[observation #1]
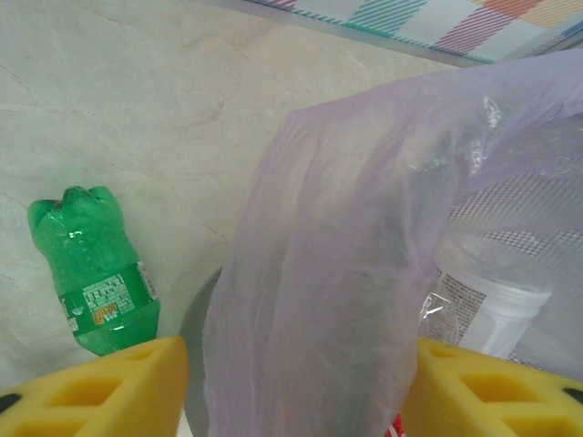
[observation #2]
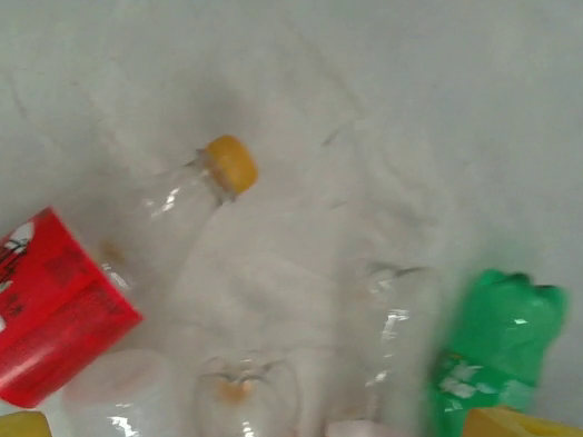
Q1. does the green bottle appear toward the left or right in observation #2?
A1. right

